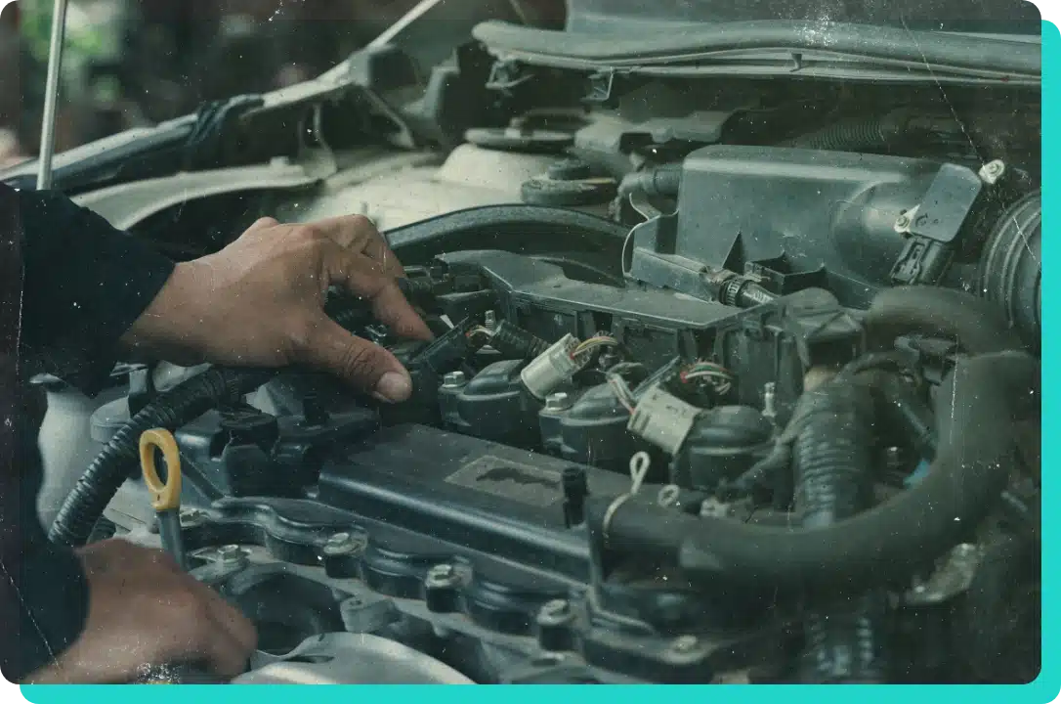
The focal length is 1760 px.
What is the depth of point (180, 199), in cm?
125.9
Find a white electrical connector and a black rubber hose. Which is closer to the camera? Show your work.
White electrical connector: pixel (662, 419), depth ≈ 94.8 cm
Black rubber hose: pixel (878, 527), depth ≈ 84.6 cm
Comparison: 84.6 < 94.8
Answer: black rubber hose
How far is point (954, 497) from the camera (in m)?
0.856
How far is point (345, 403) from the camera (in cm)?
111.2
